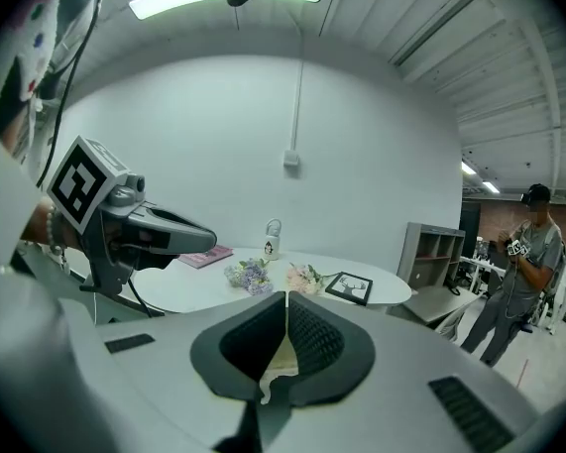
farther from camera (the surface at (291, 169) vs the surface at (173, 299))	The surface at (291, 169)
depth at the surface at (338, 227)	928 mm
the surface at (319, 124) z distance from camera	819 mm
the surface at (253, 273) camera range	478 mm
